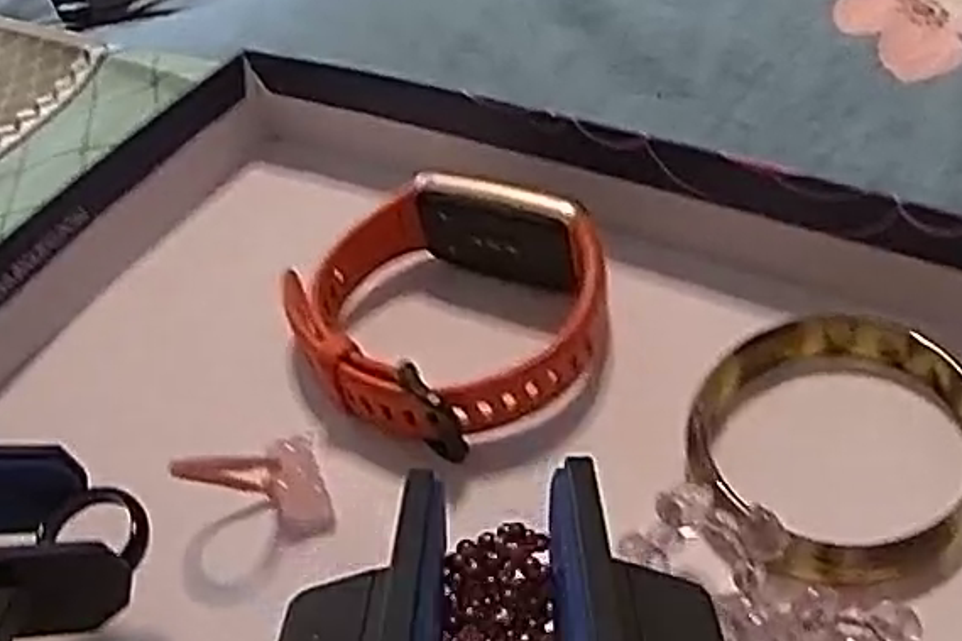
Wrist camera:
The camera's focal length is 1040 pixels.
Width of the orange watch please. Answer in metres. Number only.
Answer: 0.066
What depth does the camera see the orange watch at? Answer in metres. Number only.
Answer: 0.236
